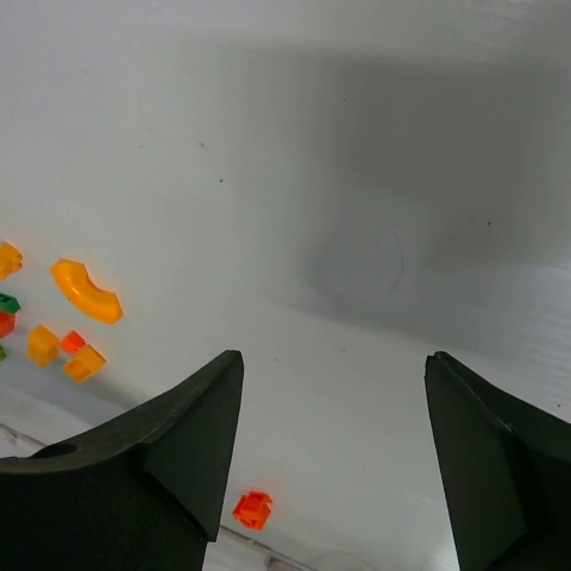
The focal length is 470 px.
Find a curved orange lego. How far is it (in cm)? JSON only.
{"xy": [99, 303], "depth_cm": 25.6}
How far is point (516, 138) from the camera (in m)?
0.133
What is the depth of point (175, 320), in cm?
24.7
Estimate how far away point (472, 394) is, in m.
0.103
